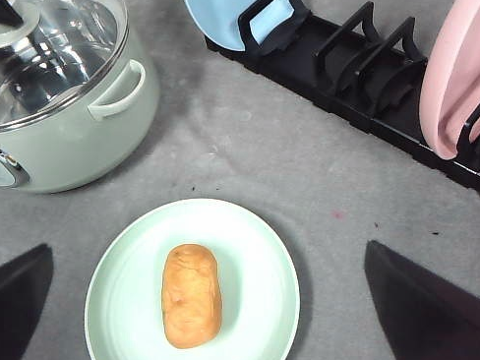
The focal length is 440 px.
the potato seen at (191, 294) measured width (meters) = 0.050
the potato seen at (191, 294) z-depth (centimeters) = 38.0
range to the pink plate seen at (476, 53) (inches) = 17.6
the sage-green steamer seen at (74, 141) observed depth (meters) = 0.453
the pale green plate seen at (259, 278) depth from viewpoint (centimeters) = 42.2
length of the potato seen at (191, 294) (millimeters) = 88
